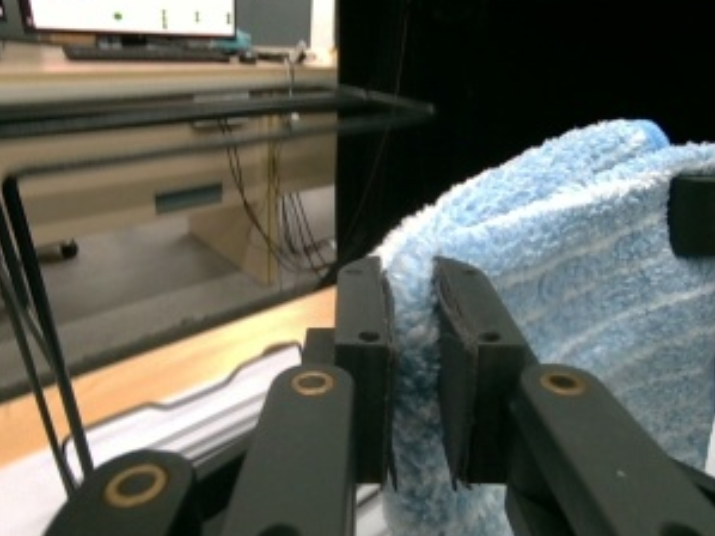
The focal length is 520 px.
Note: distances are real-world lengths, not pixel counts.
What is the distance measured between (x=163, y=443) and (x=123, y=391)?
0.10 meters

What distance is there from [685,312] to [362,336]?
0.420 ft

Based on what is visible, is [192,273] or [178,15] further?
[192,273]

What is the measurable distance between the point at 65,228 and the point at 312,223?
2.942 ft

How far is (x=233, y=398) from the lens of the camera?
452mm

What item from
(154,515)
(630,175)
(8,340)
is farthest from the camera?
(8,340)

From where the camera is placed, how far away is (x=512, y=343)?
2.99 inches

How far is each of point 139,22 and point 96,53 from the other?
0.770ft

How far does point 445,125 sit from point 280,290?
0.78 meters

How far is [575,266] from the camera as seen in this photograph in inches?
5.63

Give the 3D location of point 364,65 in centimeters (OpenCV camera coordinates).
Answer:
(1.9, -54.1, 139.3)

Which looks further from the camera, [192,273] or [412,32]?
[192,273]

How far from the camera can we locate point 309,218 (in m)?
2.00

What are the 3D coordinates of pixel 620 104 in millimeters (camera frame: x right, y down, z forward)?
(581, -362, 1149)

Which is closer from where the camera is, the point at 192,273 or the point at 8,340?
the point at 8,340

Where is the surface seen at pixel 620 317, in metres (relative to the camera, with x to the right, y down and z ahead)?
(0.080, 0.015, 0.157)

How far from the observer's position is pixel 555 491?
0.06 metres

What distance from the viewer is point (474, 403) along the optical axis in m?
0.08

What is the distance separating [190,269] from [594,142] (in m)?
1.89

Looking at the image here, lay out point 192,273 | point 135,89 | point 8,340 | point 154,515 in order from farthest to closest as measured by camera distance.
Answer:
point 192,273 → point 8,340 → point 135,89 → point 154,515

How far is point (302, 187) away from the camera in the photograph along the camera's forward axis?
5.851ft

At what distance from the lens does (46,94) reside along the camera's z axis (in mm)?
1158

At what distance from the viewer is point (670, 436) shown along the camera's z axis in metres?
0.17
